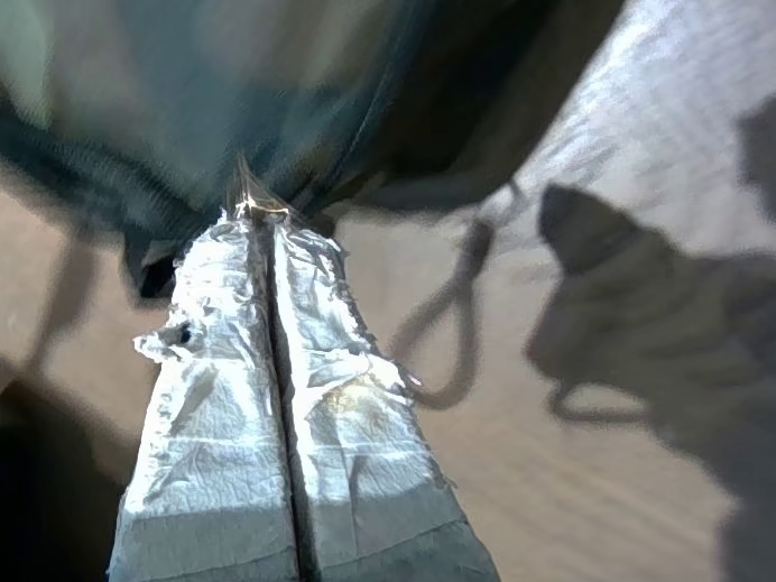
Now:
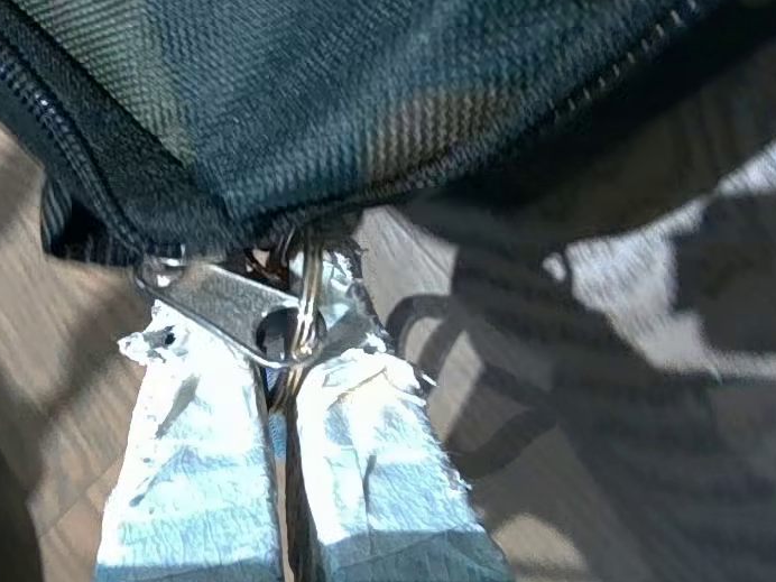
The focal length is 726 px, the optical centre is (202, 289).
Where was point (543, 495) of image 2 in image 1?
[536, 368]
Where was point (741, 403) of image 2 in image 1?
[639, 254]
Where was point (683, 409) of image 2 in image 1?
[604, 272]
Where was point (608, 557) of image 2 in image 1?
[596, 398]
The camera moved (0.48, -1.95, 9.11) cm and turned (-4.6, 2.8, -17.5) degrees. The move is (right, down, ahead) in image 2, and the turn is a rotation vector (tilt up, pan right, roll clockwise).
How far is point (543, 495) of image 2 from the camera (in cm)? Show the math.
Match in image 1: (536, 368)
Lens distortion: small
Corrected for the turn = (536, 368) rotated by (4.6, -2.8, 17.5) degrees = (462, 398)
Disparity in y = 398 - 495 = -97 px
Pixels from centre = 398 - 289 = 109 px
Depth = (focal length × move down - pixels from centre × move ahead) / disparity = (726 × (-1.95) - 109 × 9.11) / (-97) = (-1415.7 - 992.99) / (-97) = -2408.69 / (-97) = 24.8 cm
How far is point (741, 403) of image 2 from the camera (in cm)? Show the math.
Match in image 1: (639, 254)
Lens distortion: small
Corrected for the turn = (639, 254) rotated by (4.6, -2.8, 17.5) degrees = (592, 322)
Disparity in x = 592 - 741 = -149 px
Pixels from centre = 592 - 202 = 390 px
Depth = (focal length × move right - pixels from centre × move ahead) / disparity = (726 × 0.48 - 390 × 9.11) / (-149) = (348.48 - 3552.9) / (-149) = -3204.42 / (-149) = 21.5 cm
